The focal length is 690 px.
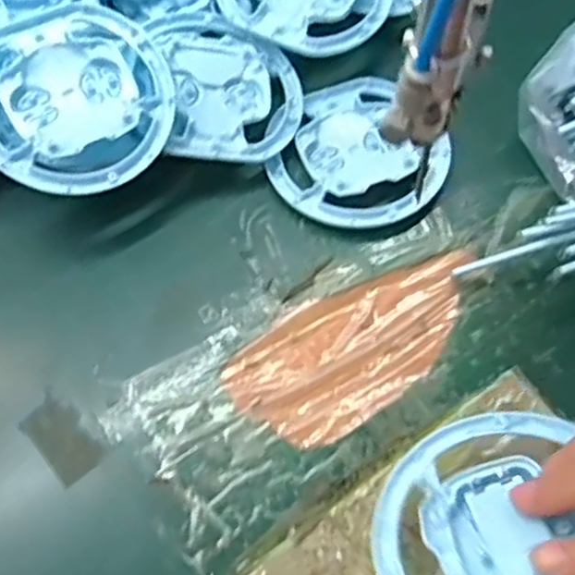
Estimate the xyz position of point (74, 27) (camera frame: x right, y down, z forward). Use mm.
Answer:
(-113, -136, 385)

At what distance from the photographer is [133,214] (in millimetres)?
429

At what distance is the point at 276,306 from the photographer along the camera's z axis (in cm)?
37.4

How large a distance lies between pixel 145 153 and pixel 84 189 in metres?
0.038

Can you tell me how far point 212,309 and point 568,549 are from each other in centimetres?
21.0

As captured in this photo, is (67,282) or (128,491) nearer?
(128,491)

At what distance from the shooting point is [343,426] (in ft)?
1.120

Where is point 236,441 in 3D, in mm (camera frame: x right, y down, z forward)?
(-26, 77, 338)

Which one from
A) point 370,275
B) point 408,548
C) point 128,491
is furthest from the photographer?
point 370,275

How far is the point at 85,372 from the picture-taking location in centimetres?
36.0

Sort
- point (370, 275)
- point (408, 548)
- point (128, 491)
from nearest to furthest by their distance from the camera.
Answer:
point (408, 548) → point (128, 491) → point (370, 275)

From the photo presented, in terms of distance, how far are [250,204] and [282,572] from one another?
0.677ft

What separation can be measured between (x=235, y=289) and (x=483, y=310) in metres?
0.134

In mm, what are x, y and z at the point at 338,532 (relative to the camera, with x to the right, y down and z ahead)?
(23, 109, 297)

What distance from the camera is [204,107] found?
407 millimetres

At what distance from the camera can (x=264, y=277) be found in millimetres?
382

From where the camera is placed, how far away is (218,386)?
1.156ft

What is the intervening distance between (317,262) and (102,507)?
0.171m

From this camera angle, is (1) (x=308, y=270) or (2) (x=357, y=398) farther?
(1) (x=308, y=270)

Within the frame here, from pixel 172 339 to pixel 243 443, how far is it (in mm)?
69

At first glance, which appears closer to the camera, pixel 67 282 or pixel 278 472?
pixel 278 472

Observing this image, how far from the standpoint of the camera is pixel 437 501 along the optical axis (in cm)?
27.8

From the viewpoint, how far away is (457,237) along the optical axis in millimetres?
396
